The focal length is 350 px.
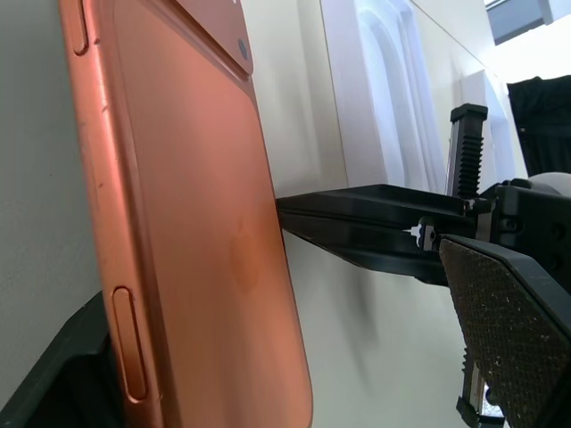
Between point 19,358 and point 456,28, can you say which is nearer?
point 19,358

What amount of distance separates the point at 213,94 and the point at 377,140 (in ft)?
0.36

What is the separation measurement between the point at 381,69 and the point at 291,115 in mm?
117

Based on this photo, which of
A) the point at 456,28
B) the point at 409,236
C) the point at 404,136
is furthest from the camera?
the point at 456,28

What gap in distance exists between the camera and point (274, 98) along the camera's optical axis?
158 mm

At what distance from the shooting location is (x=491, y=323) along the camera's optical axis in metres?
0.07

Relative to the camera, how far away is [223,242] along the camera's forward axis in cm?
8.6

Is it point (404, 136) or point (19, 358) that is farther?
point (404, 136)

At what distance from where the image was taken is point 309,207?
129mm

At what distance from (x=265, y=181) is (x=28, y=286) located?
7.1 centimetres

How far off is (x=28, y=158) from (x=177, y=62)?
0.04m

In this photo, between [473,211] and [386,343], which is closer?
[473,211]

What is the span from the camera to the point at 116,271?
57 millimetres

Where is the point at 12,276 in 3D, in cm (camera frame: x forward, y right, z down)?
(7.8, -6.1, 1.3)

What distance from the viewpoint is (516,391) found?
6.6 cm

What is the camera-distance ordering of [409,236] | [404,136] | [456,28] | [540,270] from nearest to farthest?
1. [540,270]
2. [409,236]
3. [404,136]
4. [456,28]

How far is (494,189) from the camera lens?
0.441 ft

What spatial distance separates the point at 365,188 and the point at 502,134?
404mm

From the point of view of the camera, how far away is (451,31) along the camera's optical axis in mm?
411

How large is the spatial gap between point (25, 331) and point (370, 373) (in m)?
0.15

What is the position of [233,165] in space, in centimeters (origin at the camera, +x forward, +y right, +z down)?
(10.0, -1.5, -1.5)

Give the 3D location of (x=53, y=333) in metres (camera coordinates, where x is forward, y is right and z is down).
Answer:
(0.082, -0.054, 0.028)

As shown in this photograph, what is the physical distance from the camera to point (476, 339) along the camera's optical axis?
0.264 feet
